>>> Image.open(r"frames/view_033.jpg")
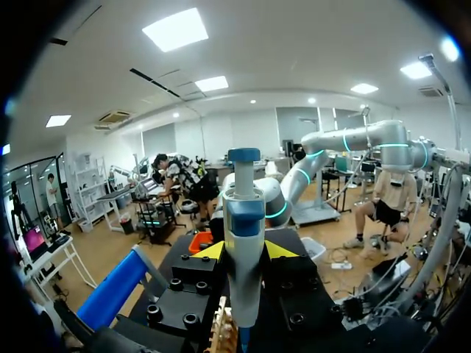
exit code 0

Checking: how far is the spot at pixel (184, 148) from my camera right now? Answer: 5.33 m.
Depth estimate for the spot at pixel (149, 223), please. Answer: 2.25 m.
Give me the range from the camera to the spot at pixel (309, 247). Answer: 1.42 m.
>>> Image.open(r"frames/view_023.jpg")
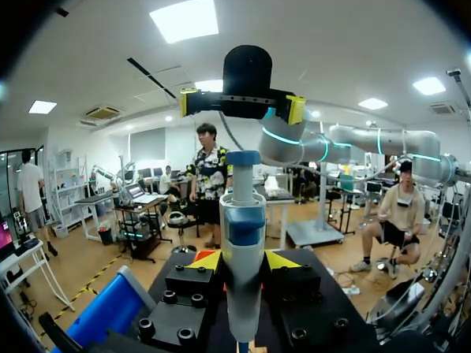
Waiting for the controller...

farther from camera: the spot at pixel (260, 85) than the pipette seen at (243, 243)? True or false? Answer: True.
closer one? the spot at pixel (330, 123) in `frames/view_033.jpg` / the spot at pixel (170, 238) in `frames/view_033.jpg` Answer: The spot at pixel (170, 238) in `frames/view_033.jpg`.
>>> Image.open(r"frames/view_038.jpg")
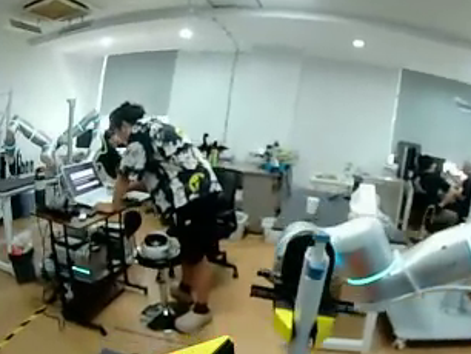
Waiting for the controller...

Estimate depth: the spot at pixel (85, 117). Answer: 3.15 m.
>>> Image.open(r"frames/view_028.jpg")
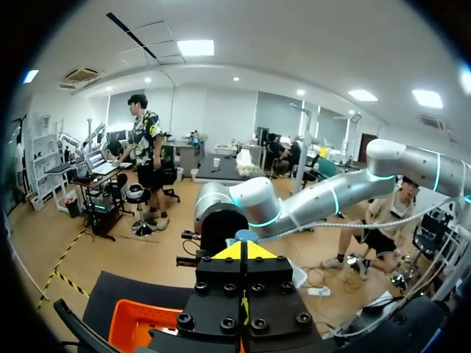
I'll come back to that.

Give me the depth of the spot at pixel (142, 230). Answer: 1.54 m.
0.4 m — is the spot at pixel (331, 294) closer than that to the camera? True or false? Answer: False.
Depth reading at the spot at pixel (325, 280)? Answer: 1.17 m.
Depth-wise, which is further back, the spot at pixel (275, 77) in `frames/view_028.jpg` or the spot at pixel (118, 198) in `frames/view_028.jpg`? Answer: The spot at pixel (275, 77) in `frames/view_028.jpg`.
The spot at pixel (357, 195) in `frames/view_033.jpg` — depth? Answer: 2.91 m.
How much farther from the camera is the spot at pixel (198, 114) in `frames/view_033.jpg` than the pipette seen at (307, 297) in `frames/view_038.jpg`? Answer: 4.52 m.
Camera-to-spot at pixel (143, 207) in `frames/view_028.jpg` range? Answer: 2.04 m.
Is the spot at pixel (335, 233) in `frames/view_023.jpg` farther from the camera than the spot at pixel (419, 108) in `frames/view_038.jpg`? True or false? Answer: False.
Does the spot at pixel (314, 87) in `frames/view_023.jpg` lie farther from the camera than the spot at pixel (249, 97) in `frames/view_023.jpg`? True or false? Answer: True.
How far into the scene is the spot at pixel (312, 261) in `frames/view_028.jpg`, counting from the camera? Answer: 1.43 m.
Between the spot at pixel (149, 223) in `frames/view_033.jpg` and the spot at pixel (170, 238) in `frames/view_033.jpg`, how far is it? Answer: 0.47 m.
